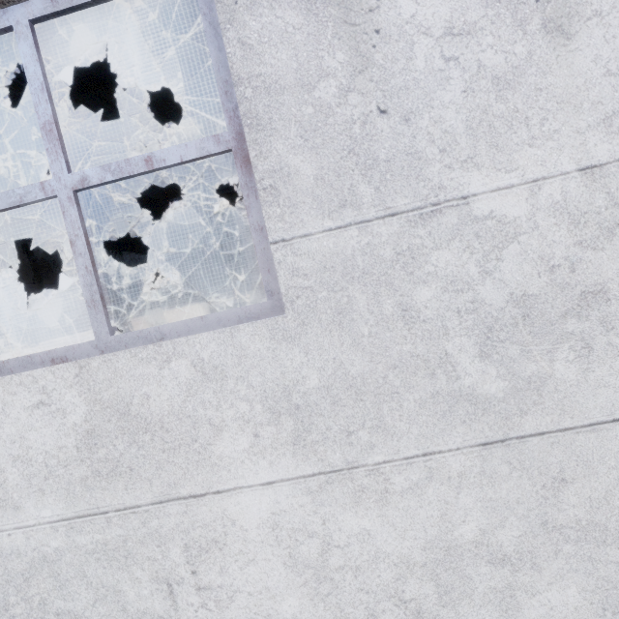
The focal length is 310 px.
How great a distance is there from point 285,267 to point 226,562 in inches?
71.9

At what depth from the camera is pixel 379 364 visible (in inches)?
69.1

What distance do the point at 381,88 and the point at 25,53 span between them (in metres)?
2.08

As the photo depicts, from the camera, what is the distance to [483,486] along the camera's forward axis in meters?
1.77

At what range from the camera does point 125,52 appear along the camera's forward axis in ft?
11.8

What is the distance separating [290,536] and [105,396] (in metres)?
1.39

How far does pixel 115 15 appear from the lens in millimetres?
3111

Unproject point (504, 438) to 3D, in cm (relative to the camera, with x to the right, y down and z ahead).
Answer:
(110, 73, 174)

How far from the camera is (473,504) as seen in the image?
70.0 inches

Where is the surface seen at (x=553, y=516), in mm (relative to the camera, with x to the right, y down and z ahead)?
(1384, 1176, 1754)

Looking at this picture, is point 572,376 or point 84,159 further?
point 84,159

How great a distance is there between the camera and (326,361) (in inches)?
69.8

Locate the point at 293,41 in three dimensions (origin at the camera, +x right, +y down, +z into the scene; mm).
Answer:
(-86, -1446, 1667)

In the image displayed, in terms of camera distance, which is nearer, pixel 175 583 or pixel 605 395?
pixel 605 395

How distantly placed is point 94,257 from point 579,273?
280 centimetres

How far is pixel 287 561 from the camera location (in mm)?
1867

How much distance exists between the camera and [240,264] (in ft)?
59.3

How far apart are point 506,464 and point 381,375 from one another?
86cm

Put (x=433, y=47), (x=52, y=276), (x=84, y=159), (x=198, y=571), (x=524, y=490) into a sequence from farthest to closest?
1. (x=52, y=276)
2. (x=84, y=159)
3. (x=198, y=571)
4. (x=524, y=490)
5. (x=433, y=47)

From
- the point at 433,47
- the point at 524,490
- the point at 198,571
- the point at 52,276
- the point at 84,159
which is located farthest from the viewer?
the point at 52,276

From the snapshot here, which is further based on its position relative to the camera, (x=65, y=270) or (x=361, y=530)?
(x=65, y=270)

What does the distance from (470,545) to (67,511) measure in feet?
8.05

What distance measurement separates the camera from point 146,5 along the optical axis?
109 inches
